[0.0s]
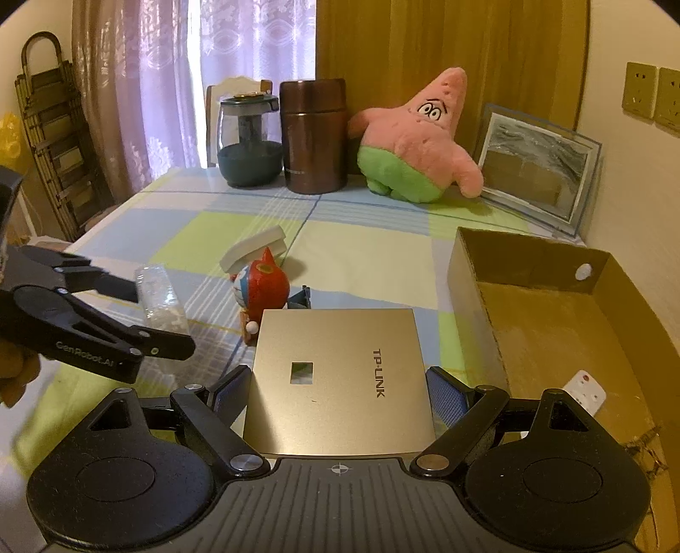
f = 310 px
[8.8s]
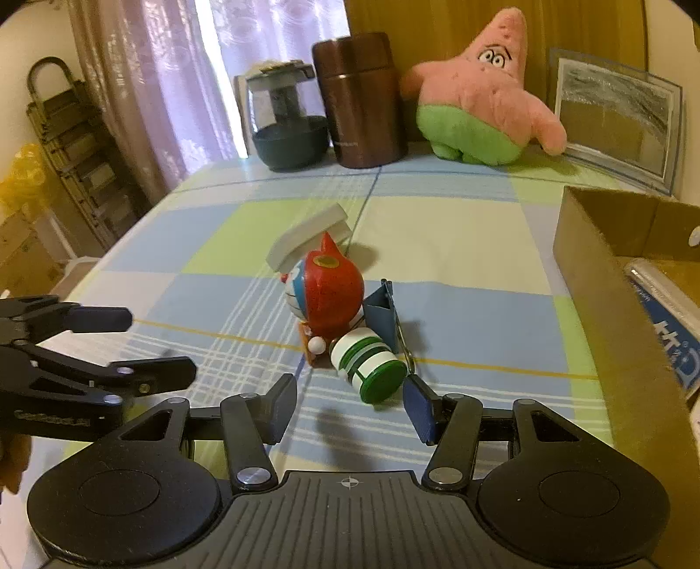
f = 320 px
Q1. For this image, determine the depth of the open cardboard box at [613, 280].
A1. 0.13 m

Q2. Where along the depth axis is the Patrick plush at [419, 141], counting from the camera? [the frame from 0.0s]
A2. 0.41 m

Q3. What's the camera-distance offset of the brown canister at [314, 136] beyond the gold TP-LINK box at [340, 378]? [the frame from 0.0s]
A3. 0.32 m

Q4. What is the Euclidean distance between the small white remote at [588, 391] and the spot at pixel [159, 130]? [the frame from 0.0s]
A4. 1.90 m

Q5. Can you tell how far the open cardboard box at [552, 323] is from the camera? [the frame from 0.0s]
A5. 0.28 m

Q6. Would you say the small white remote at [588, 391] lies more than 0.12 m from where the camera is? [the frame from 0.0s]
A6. yep

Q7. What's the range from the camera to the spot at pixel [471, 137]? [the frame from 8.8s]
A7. 0.34 m

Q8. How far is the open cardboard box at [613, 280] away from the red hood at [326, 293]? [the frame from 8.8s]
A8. 0.16 m

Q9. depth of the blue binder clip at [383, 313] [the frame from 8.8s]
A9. 0.18 m

